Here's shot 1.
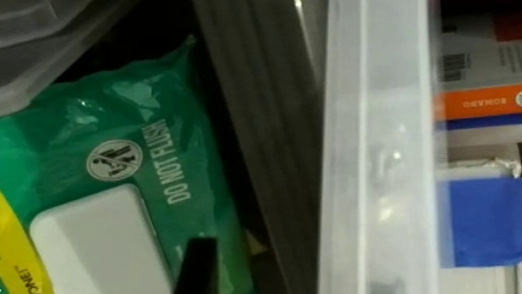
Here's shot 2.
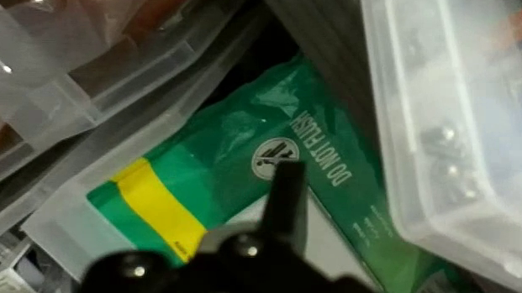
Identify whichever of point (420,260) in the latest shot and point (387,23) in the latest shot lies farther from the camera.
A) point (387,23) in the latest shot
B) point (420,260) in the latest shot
B
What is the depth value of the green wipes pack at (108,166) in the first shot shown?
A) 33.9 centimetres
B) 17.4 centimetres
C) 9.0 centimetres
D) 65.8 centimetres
A
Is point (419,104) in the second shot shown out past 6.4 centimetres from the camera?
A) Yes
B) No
A
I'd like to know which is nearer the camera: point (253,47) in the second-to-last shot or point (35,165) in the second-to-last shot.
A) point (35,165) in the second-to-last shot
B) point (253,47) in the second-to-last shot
B
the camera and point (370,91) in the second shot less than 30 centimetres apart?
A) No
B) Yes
B
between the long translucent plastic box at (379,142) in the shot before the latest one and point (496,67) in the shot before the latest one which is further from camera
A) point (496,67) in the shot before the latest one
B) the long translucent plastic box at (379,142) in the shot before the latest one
A
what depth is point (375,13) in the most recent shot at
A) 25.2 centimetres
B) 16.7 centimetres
B
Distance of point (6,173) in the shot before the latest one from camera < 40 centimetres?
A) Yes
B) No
A
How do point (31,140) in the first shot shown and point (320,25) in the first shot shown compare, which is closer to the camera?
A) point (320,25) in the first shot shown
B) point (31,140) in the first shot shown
A
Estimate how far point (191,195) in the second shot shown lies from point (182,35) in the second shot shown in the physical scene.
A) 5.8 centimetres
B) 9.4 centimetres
B
